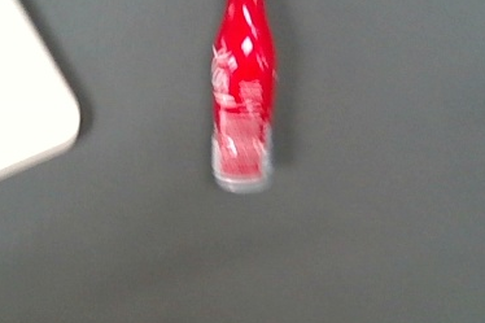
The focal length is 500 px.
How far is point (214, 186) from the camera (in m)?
0.49
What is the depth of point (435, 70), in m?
0.44
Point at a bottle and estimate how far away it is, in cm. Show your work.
Position in the image: (243, 69)
Edges: (212, 71), (275, 71)
Span in pixels = 275 - 212 = 63 px
Physical span ≈ 5.2 cm
Depth = focal length * physical span / span in pixels = 500 * 5.2 / 63 = 41.3 cm
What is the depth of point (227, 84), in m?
0.40
